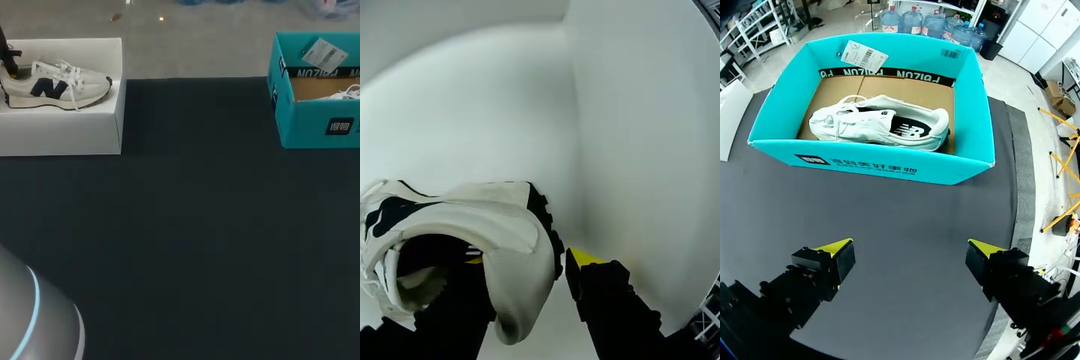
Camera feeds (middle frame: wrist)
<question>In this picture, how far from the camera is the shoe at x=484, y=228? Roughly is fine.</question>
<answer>About 8 cm.</answer>
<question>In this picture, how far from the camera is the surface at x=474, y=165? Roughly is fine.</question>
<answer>About 15 cm.</answer>
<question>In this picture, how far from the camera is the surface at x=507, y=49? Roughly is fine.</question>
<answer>About 14 cm.</answer>
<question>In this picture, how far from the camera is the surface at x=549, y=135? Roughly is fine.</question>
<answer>About 15 cm.</answer>
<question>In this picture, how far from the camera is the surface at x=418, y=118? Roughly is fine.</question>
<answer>About 14 cm.</answer>
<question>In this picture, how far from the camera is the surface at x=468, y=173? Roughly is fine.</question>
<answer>About 15 cm.</answer>
